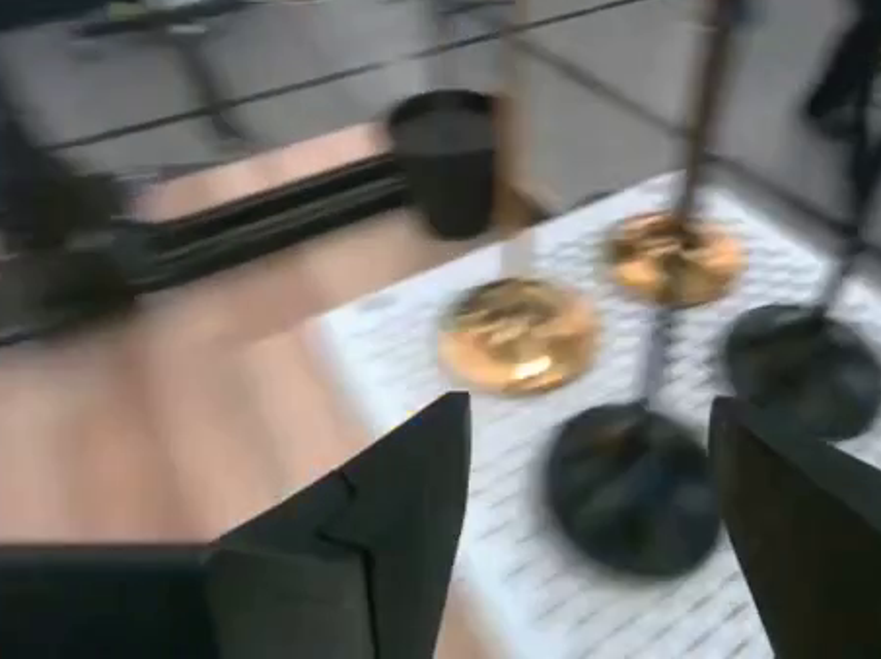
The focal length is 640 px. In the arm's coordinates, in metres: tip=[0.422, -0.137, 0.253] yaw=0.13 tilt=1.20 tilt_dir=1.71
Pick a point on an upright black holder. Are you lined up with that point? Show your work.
Upright black holder: pixel (638, 475)
Going straight down, the gripper lands: below the picture
Offset right in the picture ~ 0.024 m
Offset up in the picture ~ 0.054 m
Picture right, in the arm's axes = (cos(yaw), sin(yaw)) = (cos(0.13), sin(0.13)) = (0.992, 0.130)
Picture up, in the arm's axes = (-sin(yaw), cos(yaw)) = (-0.130, 0.992)
Move = offset right * picture right + offset up * picture up = 0.024 * (0.992, 0.130) + 0.054 * (-0.130, 0.992) = (0.017, 0.057) m
New position = tip + move = (0.422, -0.137) + (0.017, 0.057) = (0.439, -0.080) m
Length of the move = sqrt(0.017**2 + 0.057**2) = 0.059 m
Lined up (within 0.02 m)? 0.059 >= 0.02, so no
